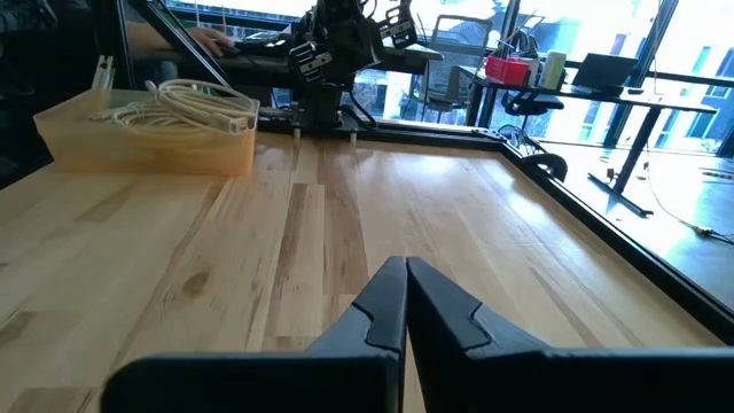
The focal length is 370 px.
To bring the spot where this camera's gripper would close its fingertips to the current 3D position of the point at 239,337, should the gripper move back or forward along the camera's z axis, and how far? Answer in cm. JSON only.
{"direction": "forward", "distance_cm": 16.7}

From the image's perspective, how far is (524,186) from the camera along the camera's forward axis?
62.3cm

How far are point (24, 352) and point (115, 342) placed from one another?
5.1 cm

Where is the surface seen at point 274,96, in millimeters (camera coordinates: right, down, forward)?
(-284, -317, 1062)

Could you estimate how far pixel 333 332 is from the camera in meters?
0.064

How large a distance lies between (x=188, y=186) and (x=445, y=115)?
2.720 m

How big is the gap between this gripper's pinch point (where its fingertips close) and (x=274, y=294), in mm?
241

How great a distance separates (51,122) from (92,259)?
0.234m

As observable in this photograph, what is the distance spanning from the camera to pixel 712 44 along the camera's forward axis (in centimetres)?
364.0

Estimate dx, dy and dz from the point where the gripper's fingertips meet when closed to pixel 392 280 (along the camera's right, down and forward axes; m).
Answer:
(-0.006, -0.001, -0.022)

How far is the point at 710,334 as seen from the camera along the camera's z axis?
34.4 cm

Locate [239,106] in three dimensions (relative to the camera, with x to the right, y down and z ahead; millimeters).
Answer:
(-212, -159, 582)

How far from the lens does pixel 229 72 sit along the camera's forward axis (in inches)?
39.42

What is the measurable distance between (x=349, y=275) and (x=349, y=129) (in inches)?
16.53

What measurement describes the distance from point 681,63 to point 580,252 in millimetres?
4610

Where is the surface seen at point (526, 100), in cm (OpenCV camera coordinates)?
(129.0, -90.0, 310.6)

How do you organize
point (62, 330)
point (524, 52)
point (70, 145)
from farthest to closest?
1. point (524, 52)
2. point (70, 145)
3. point (62, 330)

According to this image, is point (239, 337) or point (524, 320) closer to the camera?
point (239, 337)

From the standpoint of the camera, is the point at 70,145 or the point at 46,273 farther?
the point at 70,145

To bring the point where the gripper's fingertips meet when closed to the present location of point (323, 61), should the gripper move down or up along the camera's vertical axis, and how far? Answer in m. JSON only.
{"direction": "up", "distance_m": 0.223}

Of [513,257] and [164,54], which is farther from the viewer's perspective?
[164,54]

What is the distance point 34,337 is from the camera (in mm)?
254

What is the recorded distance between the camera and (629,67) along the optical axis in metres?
2.449

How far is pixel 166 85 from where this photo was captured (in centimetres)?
52.8

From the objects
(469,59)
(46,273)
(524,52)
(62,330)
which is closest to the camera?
(62,330)

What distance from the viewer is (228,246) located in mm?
375

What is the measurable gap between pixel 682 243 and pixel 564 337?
2.785 meters
